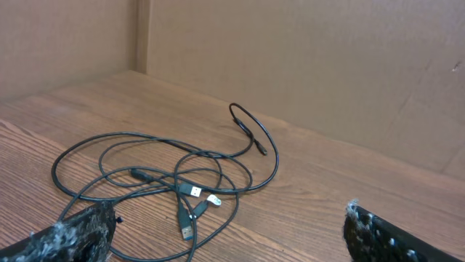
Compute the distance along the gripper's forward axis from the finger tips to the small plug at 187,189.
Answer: Roughly 19.1 cm.
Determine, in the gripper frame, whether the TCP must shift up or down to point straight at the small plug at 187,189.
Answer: Down.
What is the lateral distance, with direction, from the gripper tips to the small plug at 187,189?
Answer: Left: 6.3 cm.
